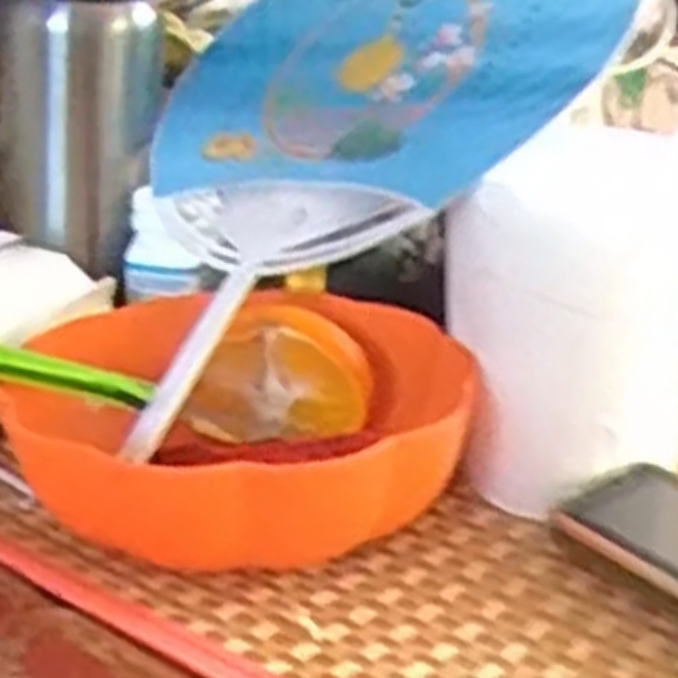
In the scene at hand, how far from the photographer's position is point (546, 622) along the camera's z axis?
0.431 metres

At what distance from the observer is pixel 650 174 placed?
48.5 centimetres

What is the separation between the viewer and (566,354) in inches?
18.88

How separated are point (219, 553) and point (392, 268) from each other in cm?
18.4

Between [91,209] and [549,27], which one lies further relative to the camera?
[91,209]

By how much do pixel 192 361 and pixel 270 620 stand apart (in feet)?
0.369

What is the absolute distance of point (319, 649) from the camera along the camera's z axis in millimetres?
408

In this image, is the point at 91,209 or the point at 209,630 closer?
the point at 209,630

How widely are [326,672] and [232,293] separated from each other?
16.3 cm

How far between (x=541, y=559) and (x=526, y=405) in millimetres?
58

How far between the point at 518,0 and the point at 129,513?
0.257m

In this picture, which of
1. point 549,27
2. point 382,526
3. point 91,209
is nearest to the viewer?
point 382,526

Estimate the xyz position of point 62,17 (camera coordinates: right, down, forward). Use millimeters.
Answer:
(-120, -140, 566)

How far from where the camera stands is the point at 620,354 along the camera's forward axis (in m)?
0.482

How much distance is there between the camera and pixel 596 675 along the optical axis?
0.407 metres

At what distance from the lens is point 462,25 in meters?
0.532

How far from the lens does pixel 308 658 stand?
0.401 meters

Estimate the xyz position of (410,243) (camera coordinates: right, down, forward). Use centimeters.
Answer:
(3.1, -4.2, 57.5)

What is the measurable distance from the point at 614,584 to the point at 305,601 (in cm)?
10.5

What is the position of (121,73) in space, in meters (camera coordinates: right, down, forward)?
(-0.097, -0.119, 0.583)

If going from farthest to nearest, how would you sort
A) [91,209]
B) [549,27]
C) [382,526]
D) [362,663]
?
[91,209], [549,27], [382,526], [362,663]

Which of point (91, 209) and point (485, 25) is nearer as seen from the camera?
point (485, 25)

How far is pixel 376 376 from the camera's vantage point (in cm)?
52.8
